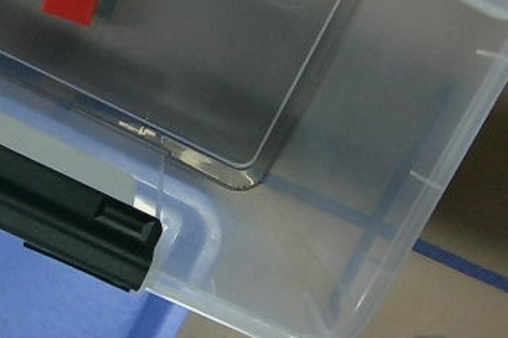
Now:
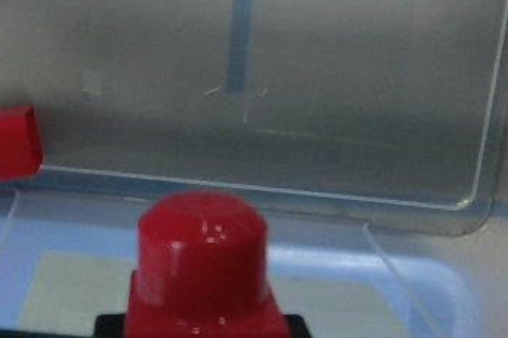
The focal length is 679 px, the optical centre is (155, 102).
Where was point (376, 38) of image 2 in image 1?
[220, 14]
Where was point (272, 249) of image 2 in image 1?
[79, 135]
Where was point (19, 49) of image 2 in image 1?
out of view
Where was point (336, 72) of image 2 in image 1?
[182, 29]
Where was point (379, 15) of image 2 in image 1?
out of view
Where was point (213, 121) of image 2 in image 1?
[77, 32]
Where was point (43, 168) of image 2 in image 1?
out of view
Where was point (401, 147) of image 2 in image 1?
[212, 104]
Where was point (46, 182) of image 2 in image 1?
out of view
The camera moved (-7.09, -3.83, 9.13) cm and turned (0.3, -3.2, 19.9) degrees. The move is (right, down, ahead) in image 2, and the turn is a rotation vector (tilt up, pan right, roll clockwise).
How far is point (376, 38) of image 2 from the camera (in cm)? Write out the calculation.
Same point in image 1: (220, 14)
Lens distortion: small
Without the rotation = (220, 14) rotated by (-0.3, 3.2, -19.9) degrees = (224, -6)
Disparity in x = 224 - 376 = -152 px
Pixels from centre = 224 - 155 = 69 px
Depth = (focal length * move right - pixels from centre * move ahead) / disparity = (679 * (-7.09) - 69 * 9.13) / (-152) = (-4814.11 - 629.97) / (-152) = -5444.08 / (-152) = 35.8 cm
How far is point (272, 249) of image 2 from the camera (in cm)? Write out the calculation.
Same point in image 1: (79, 135)
Lens distortion: small
Without the rotation = (79, 135) rotated by (-0.3, 3.2, -19.9) degrees = (133, 156)
Disparity in x = 133 - 272 = -139 px
Pixels from centre = 133 - 155 = -22 px
Depth = (focal length * move right - pixels from centre * move ahead) / disparity = (679 * (-7.09) - (-22) * 9.13) / (-139) = (-4814.11 - (-200.86)) / (-139) = -4613.25 / (-139) = 33.2 cm
